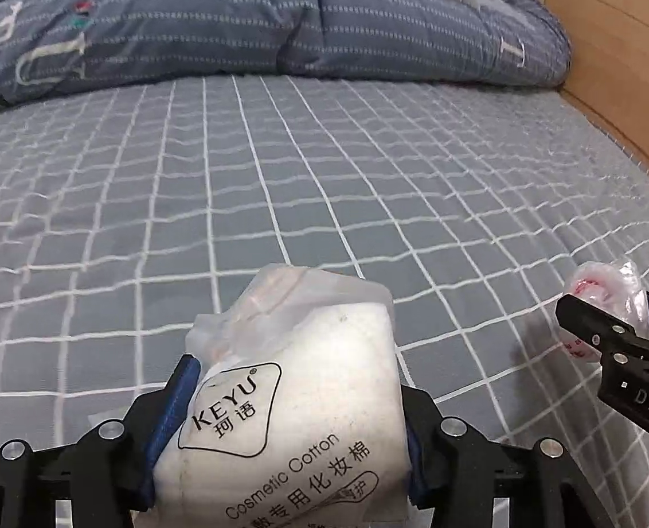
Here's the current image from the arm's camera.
Q: depth of the white cotton-pad bag seen at [289, 434]
(Unit: inches) Leave out the unit.
A: 2.9
Q: Please identify which of the point at [11, 428] and the grey checked bed sheet seen at [226, 200] is nearest the camera.
A: point at [11, 428]
Q: Which sits closer to the camera, the point at [163, 350] or the point at [420, 486], in this frame?
A: point at [420, 486]
Q: Depth to the point at [470, 235], please. (Unit: inches) Leave out the unit.
A: 11.7
Q: How far off is the white cotton-pad bag seen at [289, 434] from the rolled blue striped quilt seen at [198, 27]? (Unit: inches) Leave out the unit.
A: 22.5
